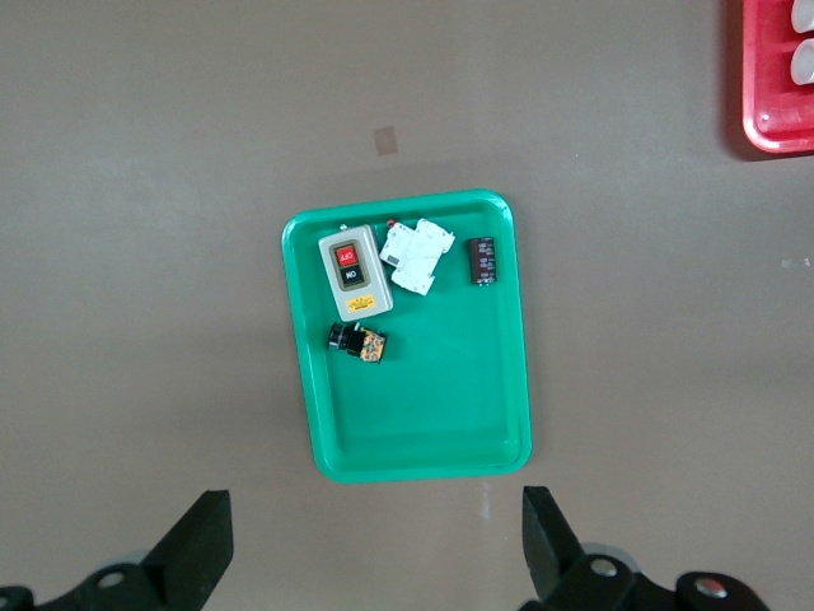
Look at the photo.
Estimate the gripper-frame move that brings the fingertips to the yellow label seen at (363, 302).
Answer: 43 millimeters left, 38 millimeters up, 386 millimeters forward.
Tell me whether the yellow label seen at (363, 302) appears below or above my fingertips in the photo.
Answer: Above.
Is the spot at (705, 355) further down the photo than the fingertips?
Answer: No.
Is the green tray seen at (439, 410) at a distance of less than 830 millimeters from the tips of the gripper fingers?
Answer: Yes.
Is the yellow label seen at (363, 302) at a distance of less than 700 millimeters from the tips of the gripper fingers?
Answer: Yes.
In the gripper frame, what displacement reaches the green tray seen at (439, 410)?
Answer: 44 millimeters right, 99 millimeters down, 436 millimeters forward.
